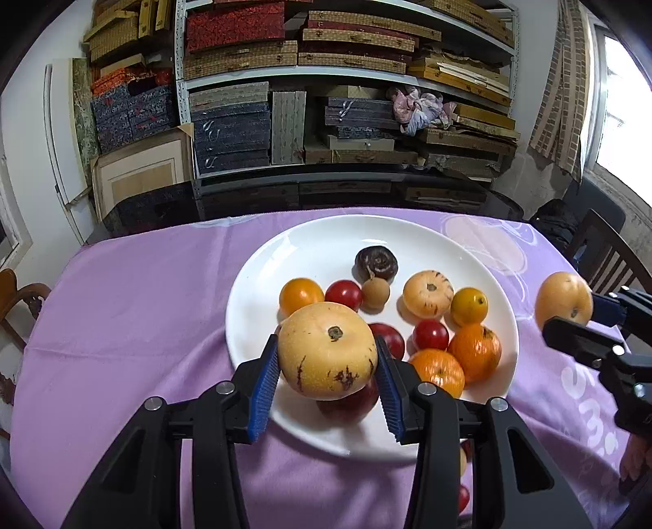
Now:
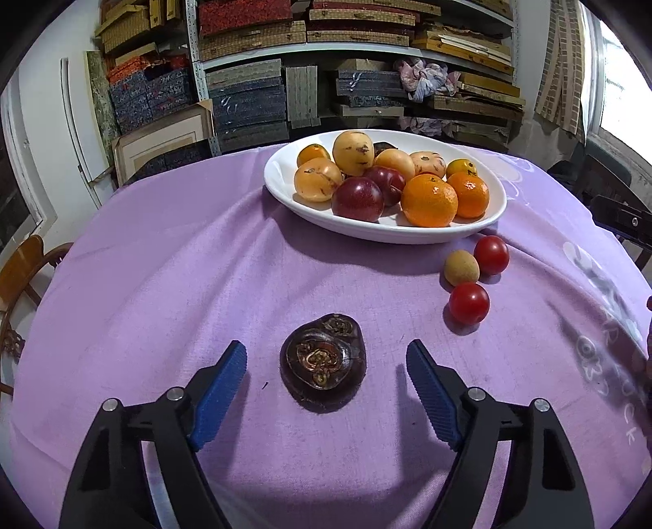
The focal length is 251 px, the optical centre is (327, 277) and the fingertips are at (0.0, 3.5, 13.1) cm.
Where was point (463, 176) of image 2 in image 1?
[475, 335]
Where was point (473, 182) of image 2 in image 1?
[485, 343]
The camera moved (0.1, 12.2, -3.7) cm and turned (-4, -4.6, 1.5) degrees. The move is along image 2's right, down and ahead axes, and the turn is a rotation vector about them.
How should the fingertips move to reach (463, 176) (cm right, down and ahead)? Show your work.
Same point in image 1: (475, 335)
Lens distortion: too large to triangulate
Depth ≈ 19.0 cm
Right of the camera ≈ 12.3 cm
Down from the camera ≈ -9.2 cm
Offset = (right, down, depth) − fingertips = (12.3, -9.2, 19.0) − (0.0, 3.5, 13.1) = (12.3, -12.7, 5.9) cm
If I closed now, would that point be between the fingertips? no
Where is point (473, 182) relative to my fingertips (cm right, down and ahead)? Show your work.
Same point in image 1: (485, 343)
Lens distortion: too large to triangulate
Depth ≈ 18.5 cm
Right of the camera ≈ 13.0 cm
Down from the camera ≈ -8.5 cm
Offset = (right, down, depth) − fingertips = (13.0, -8.5, 18.5) − (0.0, 3.5, 13.1) = (13.0, -12.0, 5.4) cm
If I closed now, would that point be between the fingertips? no
